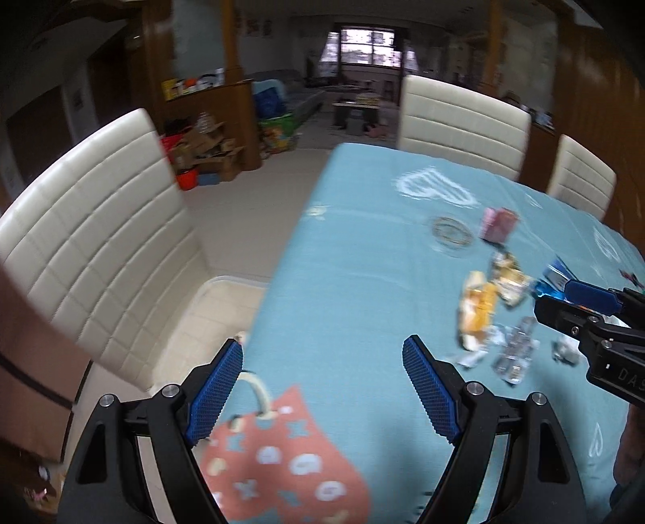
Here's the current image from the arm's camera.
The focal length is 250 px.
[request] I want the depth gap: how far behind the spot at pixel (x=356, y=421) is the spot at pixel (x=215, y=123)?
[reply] 157.5 cm
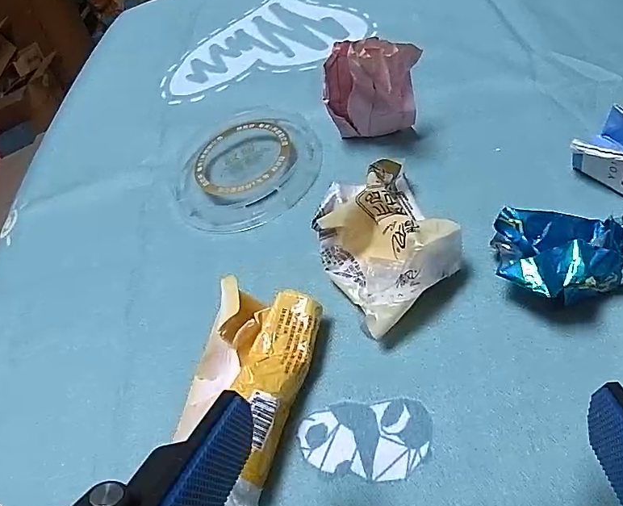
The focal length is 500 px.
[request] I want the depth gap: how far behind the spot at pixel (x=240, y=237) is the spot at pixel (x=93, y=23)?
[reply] 193.4 cm
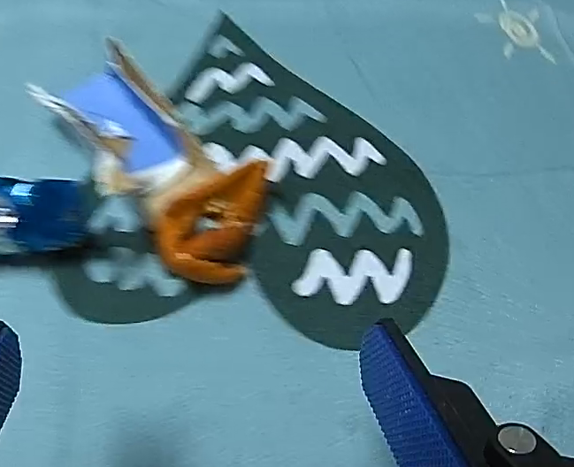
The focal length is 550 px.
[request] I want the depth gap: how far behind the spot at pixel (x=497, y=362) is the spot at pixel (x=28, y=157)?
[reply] 3.1 cm
